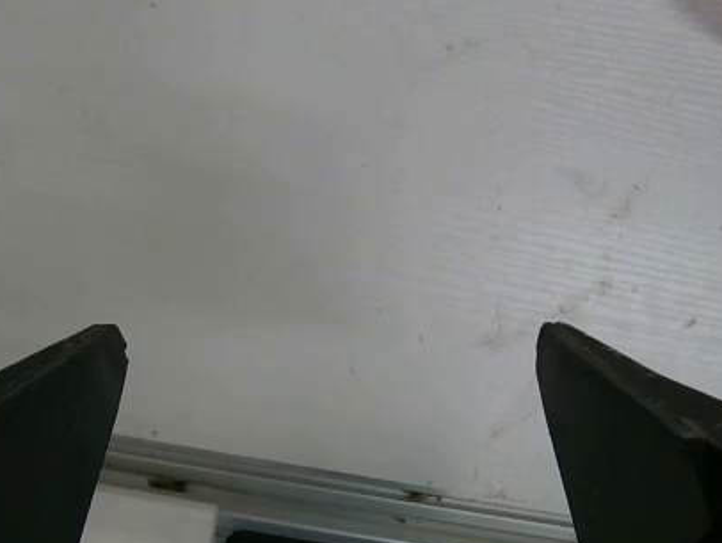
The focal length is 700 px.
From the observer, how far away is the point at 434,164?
27.7cm

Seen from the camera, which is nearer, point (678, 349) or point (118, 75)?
point (118, 75)

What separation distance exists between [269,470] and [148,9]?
0.222 meters

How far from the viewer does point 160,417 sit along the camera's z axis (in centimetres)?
33.8

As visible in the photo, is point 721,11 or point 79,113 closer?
point 721,11

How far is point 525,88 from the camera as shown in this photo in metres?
0.262

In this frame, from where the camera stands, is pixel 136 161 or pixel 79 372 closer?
pixel 79 372

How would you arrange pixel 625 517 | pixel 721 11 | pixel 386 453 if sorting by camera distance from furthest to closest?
1. pixel 386 453
2. pixel 721 11
3. pixel 625 517

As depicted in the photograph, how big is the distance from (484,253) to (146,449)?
0.194 metres

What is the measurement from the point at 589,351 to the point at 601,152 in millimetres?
170

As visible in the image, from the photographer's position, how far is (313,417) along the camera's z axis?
33.4 centimetres

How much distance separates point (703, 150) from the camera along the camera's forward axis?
0.885ft

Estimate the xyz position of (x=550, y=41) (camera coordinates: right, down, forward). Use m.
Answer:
(0.069, -0.084, 0.254)

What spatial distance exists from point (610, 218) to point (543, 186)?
0.104 feet

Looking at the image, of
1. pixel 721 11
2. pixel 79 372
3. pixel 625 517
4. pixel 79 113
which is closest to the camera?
pixel 625 517

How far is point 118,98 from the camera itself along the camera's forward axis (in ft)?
0.886

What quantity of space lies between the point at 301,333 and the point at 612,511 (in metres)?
0.216

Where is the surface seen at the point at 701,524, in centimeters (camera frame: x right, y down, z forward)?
(4.0, 2.9, 8.1)

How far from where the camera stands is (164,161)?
0.920 feet

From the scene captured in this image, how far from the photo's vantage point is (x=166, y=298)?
30.9 cm

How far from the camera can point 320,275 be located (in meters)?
0.300

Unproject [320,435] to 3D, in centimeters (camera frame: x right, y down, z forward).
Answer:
(-2.0, 7.9, 33.9)

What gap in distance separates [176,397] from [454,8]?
0.702ft
